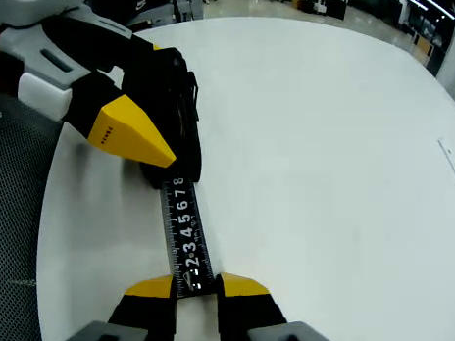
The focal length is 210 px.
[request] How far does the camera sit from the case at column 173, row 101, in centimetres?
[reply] It's roughly 11.6 centimetres from the lens.
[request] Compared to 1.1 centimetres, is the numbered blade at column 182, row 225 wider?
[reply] Yes.
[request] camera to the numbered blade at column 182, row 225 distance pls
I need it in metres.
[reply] 0.134 metres or so.
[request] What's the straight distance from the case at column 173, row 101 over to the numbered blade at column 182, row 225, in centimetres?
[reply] Just about 7.9 centimetres.
